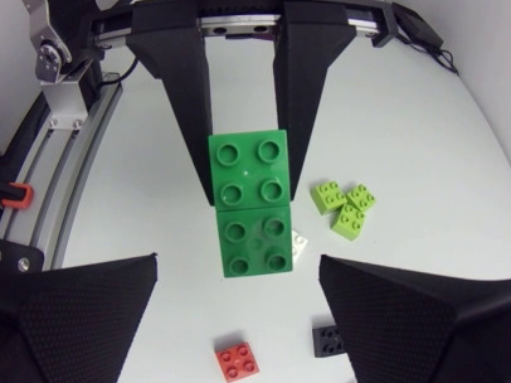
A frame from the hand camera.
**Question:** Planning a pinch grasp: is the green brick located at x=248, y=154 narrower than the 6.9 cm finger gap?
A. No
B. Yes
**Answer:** B

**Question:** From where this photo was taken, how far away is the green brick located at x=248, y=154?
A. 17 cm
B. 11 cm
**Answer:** B

